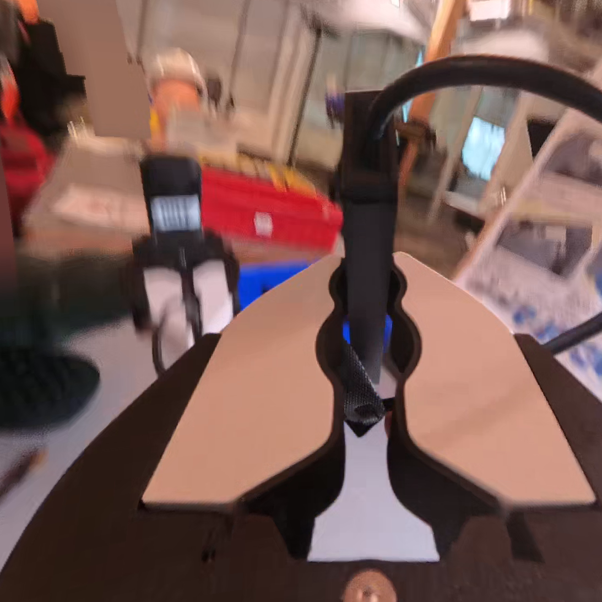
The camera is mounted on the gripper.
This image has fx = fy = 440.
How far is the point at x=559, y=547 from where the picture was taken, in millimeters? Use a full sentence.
The camera sees the point at x=559, y=547 at a depth of 54 millimeters.
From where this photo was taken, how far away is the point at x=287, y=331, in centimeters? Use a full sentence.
The point at x=287, y=331 appears at a camera distance of 9.8 centimeters.
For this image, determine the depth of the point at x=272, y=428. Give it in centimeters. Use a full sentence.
The depth of the point at x=272, y=428 is 7.7 centimeters.
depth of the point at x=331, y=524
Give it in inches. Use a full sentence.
Along the camera's viewing axis, the point at x=331, y=524 is 17.6 inches out.
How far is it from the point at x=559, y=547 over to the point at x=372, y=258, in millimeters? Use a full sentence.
The segment joining the point at x=559, y=547 and the point at x=372, y=258 has a length of 65 millimeters.
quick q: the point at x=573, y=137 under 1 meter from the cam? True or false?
True.
